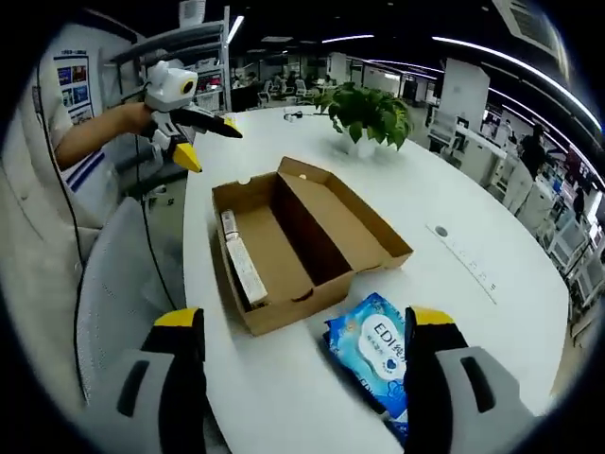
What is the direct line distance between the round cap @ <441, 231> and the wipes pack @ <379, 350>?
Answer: 380 mm.
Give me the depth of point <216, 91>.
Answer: 1724 mm.
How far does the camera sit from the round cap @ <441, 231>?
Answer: 434 mm.
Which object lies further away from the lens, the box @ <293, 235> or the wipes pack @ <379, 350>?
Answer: The box.
